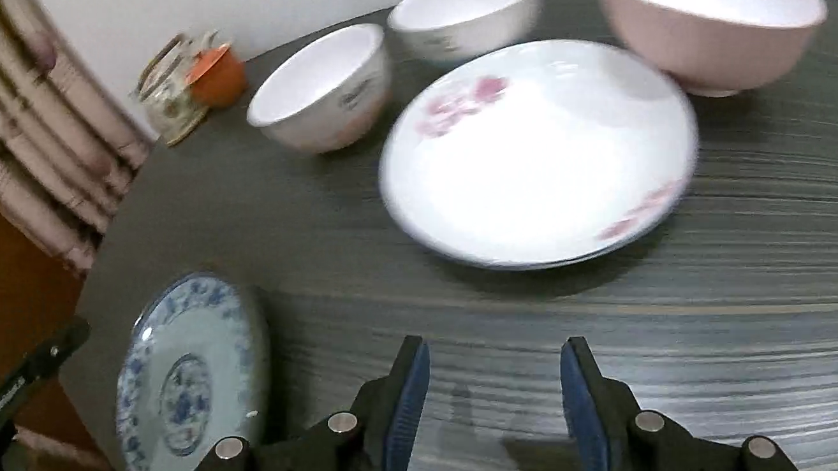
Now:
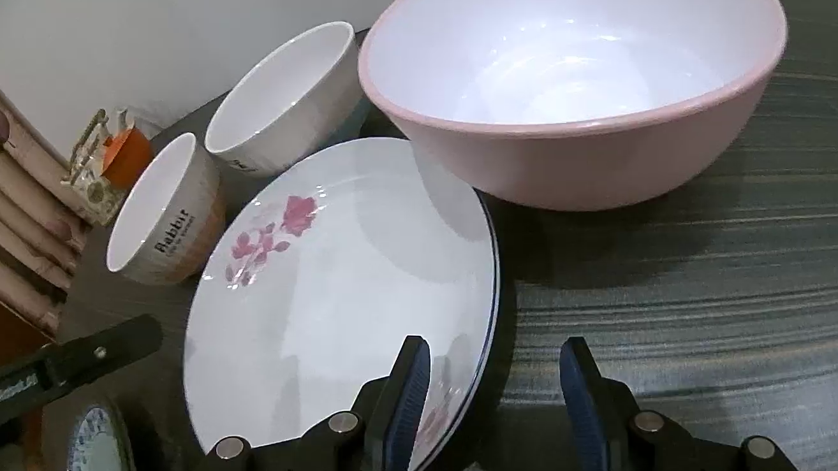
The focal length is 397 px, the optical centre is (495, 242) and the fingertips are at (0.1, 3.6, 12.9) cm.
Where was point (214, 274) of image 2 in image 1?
[407, 127]
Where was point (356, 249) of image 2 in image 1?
[549, 112]
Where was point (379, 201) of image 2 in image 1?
[570, 82]
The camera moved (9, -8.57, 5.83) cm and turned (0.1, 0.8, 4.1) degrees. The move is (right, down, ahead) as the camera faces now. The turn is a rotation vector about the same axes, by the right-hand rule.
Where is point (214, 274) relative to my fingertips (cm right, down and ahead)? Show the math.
Match in image 1: (407, 127)
Lens distortion: too large to triangulate
Estimated depth ≈ 17.2 cm
Right of the camera ≈ -15.0 cm
Down from the camera ≈ 1.7 cm
Offset = (right, down, depth) - fingertips = (-15.0, 1.7, 17.2) - (0.1, 3.6, 12.9) = (-15.1, -1.9, 4.3) cm
Would closing now pinch that exact spot? no
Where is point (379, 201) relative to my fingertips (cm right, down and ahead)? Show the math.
Match in image 1: (570, 82)
Lens distortion: small
Corrected for the turn = (570, 82) rotated by (-0.1, -0.8, -4.1) degrees = (553, 78)
Disparity in x = 553 - 379 = 174 px
Pixels from centre = 553 - 495 = 58 px
Depth = (focal length * move right - pixels from centre * move ahead) / disparity = (397 * 9 - 58 * 5.83) / 174 = (3573 - 338.14) / 174 = 3234.86 / 174 = 18.6 cm
Right of the camera ≈ -5.6 cm
Down from the camera ≈ -2.0 cm
Offset = (right, down, depth) - fingertips = (-5.6, -2.0, 18.6) - (0.1, 3.6, 12.9) = (-5.7, -5.6, 5.7) cm
Would closing now pinch that exact spot? no
